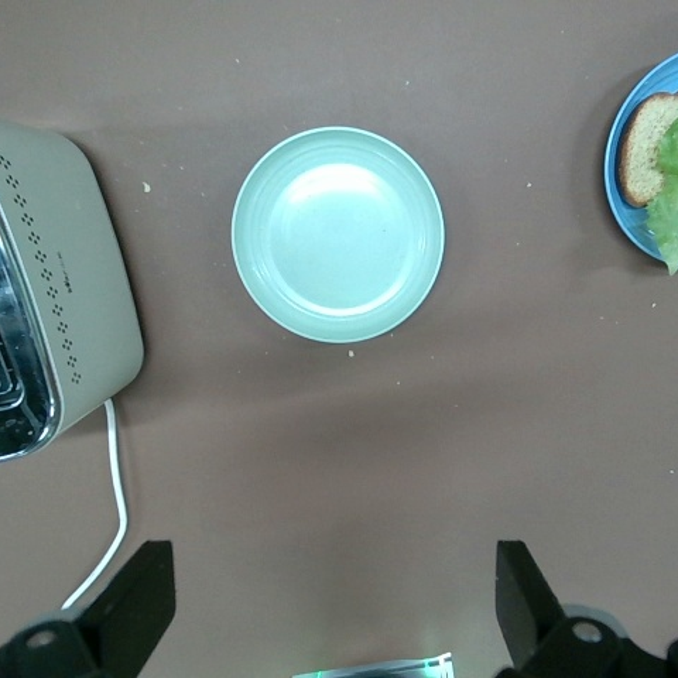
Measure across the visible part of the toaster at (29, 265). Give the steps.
Actual size ≈ 25.4 cm
Endpoints: (29, 127), (29, 452)
Apparent size = 452 - 127 = 325 px
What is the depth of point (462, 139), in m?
0.513
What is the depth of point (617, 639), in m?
0.102
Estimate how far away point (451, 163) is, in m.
0.519
